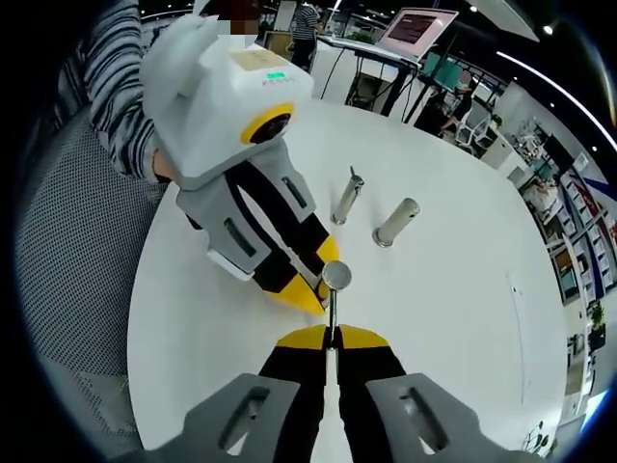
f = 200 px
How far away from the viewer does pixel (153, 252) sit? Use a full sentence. From the viewpoint of this photo, pixel (153, 252) is 0.16 m away.
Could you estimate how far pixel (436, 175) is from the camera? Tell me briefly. The camera depth at pixel (436, 175) is 0.37 m.
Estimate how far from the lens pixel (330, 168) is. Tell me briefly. Pixel (330, 168) sits 0.29 m from the camera.
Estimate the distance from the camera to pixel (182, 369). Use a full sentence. From where the picture was taken, pixel (182, 369) is about 0.12 m away.
